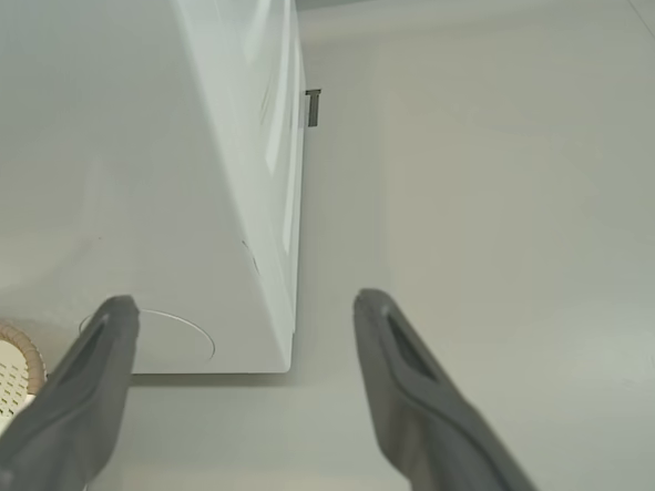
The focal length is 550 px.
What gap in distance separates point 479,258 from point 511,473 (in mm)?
499

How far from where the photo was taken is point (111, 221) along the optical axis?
1.015ft

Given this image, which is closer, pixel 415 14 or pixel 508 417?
pixel 508 417

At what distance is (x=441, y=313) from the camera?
52.1cm

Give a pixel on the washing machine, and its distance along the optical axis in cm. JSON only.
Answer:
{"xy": [114, 63], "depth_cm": 22.7}

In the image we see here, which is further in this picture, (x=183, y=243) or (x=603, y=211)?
(x=603, y=211)

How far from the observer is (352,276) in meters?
0.552

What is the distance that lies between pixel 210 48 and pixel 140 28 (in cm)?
4.3

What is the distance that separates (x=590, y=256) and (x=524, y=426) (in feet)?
0.610

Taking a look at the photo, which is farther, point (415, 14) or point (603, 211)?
point (415, 14)

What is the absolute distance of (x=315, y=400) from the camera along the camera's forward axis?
47.6 cm

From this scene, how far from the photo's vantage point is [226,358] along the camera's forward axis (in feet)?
1.474

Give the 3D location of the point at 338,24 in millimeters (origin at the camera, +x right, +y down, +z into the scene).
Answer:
(17, -336, 833)

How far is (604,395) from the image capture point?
0.464 meters

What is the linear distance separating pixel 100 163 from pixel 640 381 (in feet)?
1.449

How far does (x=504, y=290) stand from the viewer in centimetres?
53.0

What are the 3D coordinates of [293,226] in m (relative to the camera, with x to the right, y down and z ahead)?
(-0.032, -0.018, 0.508)

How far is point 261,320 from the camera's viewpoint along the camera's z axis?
0.397 m
